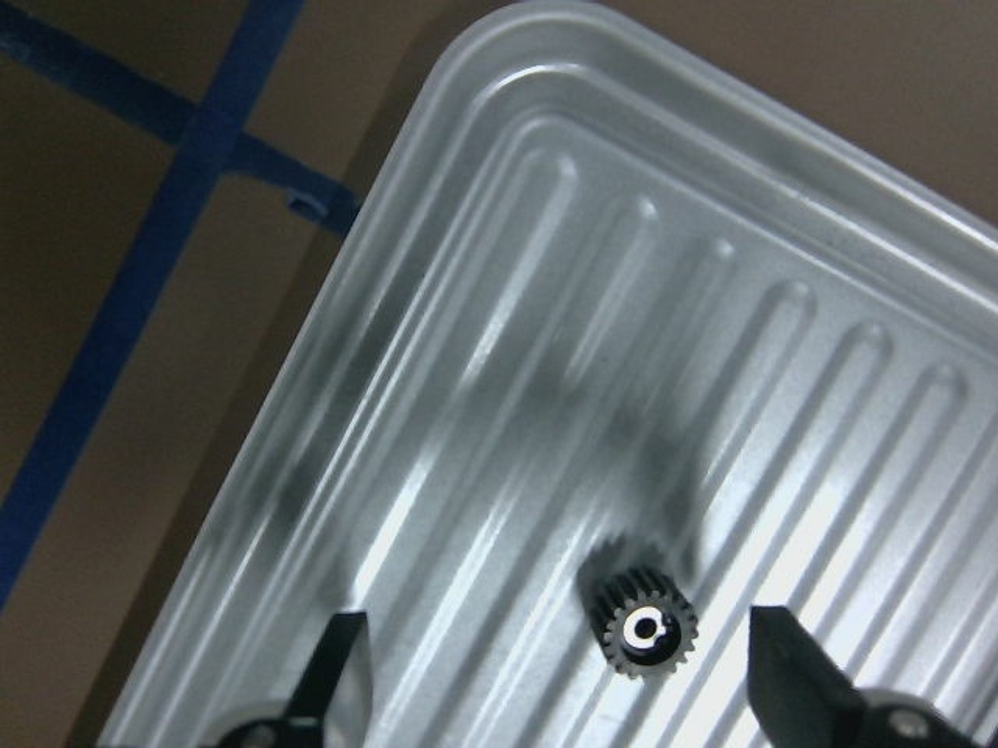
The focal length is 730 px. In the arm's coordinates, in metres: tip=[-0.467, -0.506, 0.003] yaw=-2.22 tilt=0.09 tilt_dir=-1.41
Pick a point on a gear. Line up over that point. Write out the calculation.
Gear: at (643, 616)
Going straight down, the gripper lands at: (553, 629)
Offset right in the image ≈ 0.018 m
Offset up in the image ≈ 0.006 m
Image right, in the arm's axes = (cos(yaw), sin(yaw)) = (cos(-2.22), sin(-2.22)) = (-0.605, -0.797)
Image up, in the arm's axes = (-sin(yaw), cos(yaw)) = (0.797, -0.605)
Move = offset right × image right + offset up × image up = 0.018 × (-0.605, -0.797) + 0.006 × (0.797, -0.605) = (-0.006, -0.018) m
Goal = tip + move = (-0.467, -0.506) + (-0.006, -0.018) = (-0.473, -0.524) m
Length of the move = √((-0.006)² + (-0.018)²) = 0.019 m
Lined up before moving (within 0.02 m)? 0.019 < 0.02, so yes
